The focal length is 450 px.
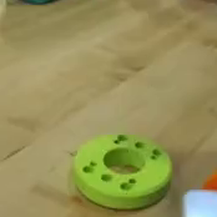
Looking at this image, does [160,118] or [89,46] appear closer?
[160,118]

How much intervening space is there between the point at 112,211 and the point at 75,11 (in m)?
0.44

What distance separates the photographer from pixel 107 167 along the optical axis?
418 mm

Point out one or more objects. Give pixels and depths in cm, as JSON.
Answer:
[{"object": "bright green disc", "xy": [121, 170], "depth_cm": 42.3}]

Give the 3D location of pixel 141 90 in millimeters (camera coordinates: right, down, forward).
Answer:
(41, -22, 554)

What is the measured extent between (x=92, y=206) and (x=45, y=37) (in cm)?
33.6

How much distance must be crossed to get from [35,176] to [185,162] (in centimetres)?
14.3

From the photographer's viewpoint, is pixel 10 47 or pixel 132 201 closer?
pixel 132 201

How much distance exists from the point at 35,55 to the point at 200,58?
226mm

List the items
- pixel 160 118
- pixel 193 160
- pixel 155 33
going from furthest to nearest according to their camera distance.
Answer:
pixel 155 33
pixel 160 118
pixel 193 160

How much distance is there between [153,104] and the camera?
531 mm

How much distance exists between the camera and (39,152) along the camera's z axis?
0.44 metres

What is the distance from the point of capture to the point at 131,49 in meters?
0.65

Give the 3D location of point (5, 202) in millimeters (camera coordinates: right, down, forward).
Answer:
(-84, 79, 386)

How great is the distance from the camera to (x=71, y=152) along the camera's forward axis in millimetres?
446

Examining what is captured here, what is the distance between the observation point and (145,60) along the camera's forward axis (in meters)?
0.62

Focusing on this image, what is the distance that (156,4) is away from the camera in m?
0.81

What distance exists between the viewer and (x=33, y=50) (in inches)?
24.51
